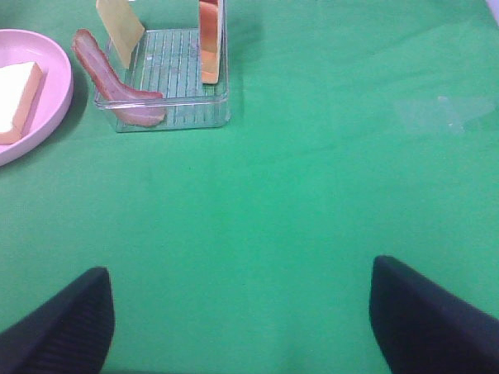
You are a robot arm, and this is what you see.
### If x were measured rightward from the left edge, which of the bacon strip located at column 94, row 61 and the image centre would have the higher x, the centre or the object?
the centre

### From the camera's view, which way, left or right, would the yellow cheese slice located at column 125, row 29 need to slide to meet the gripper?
right

